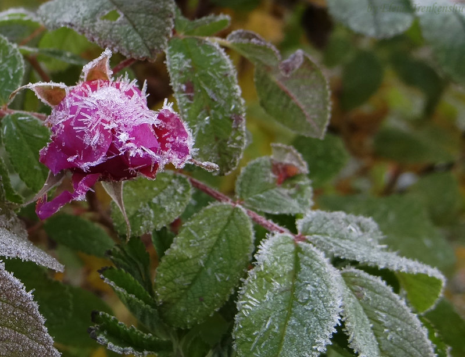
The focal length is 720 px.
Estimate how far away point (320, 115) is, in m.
0.213
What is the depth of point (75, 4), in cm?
19.8
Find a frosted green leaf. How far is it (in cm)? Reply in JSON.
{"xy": [367, 247], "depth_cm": 19.1}
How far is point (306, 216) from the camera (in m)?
0.201
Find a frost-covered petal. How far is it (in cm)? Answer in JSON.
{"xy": [173, 137], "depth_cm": 16.4}
